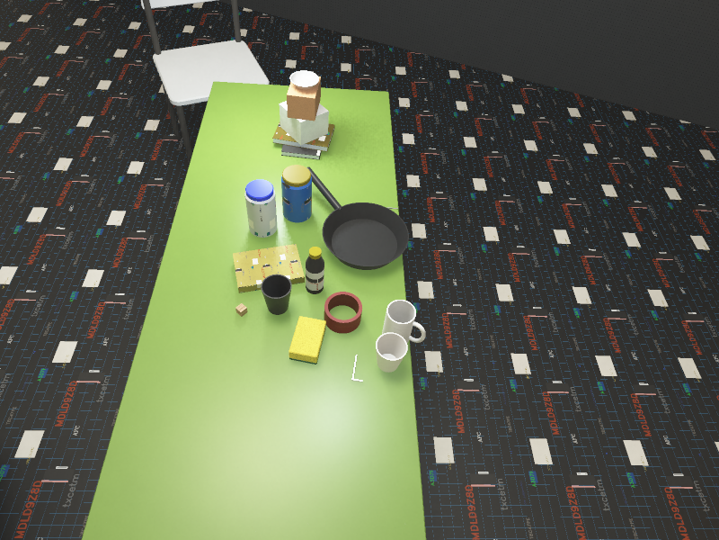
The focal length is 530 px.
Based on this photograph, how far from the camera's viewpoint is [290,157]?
170.6 cm

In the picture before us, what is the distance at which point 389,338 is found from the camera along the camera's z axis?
1237mm

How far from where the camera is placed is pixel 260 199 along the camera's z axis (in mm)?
1365

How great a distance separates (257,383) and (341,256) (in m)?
0.429

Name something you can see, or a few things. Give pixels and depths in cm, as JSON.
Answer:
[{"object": "jar", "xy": [297, 193], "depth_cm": 143.2}, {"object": "pan", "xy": [362, 232], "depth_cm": 151.6}, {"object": "sponge", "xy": [307, 340], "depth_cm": 124.2}]

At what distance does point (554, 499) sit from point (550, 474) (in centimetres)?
8.2

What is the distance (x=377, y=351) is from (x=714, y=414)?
5.197 feet

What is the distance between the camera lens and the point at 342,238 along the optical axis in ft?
4.911

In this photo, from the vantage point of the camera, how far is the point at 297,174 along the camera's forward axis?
143.0 cm

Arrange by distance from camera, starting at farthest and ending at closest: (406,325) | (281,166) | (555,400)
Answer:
(555,400) > (281,166) > (406,325)

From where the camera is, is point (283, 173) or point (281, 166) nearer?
point (283, 173)

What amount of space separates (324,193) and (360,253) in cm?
21.4

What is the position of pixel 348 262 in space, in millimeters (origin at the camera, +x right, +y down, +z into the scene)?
(-29, -20, 1389)

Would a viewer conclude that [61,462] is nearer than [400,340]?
No

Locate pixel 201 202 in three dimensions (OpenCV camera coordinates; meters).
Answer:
(-0.461, -0.196, 1.547)

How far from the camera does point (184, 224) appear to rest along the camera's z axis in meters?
1.490

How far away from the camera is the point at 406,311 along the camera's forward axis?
50.04 inches

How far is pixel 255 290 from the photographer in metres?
1.364
